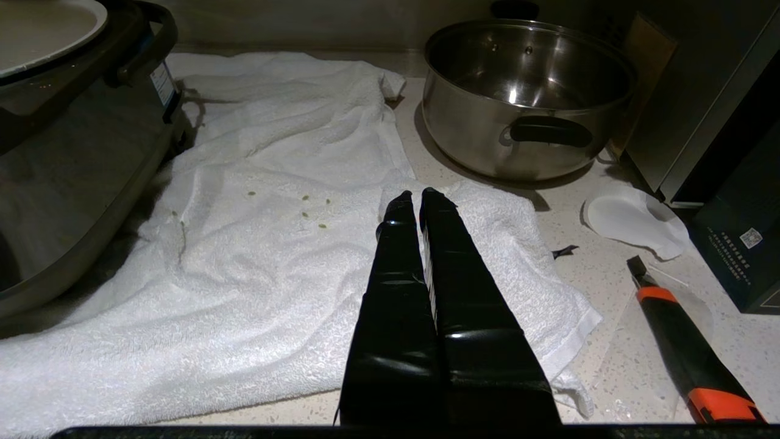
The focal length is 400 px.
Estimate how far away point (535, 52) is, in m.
0.551
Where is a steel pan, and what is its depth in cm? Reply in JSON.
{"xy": [524, 91], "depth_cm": 56.1}
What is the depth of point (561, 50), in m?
0.537
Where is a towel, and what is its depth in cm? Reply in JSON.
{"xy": [273, 244], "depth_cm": 39.1}
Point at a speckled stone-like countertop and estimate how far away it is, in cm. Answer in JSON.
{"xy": [610, 342], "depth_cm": 34.5}
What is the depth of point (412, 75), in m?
0.647
